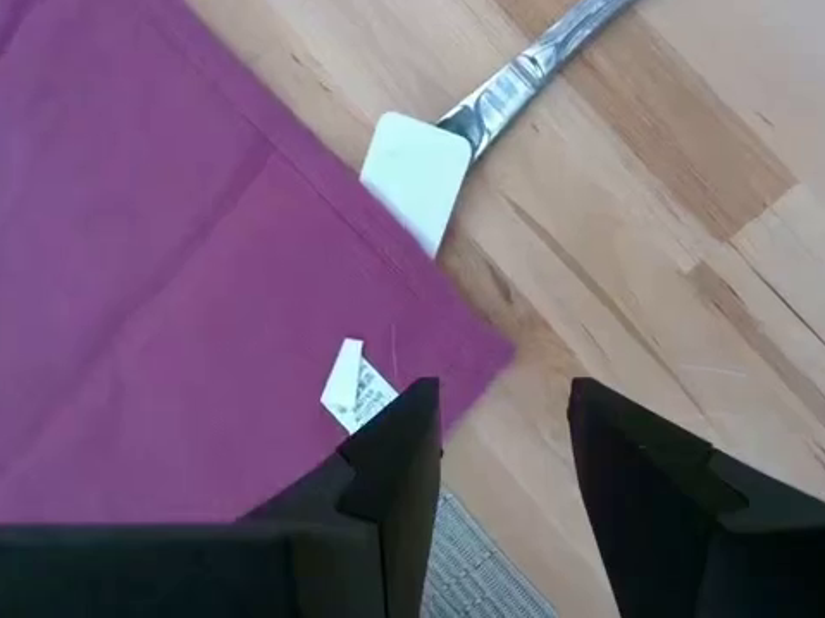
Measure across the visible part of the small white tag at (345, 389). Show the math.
Actual size ≈ 2.4 cm
Endpoints: (325, 406), (373, 367)
Size in the image = √((373 − 325)² + (406 − 367)²) = 62 px
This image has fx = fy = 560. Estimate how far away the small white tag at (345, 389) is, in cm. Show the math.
Depth = focal length × actual size / size in the image = 560 × 2.4 / 62 = 21.7 cm
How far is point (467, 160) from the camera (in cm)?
18.9
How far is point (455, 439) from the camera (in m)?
0.199
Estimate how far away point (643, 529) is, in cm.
7.3
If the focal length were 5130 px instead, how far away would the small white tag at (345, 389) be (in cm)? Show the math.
Depth = focal length × actual size / size in the image = 5130 × 2.4 / 62 = 198.6 cm
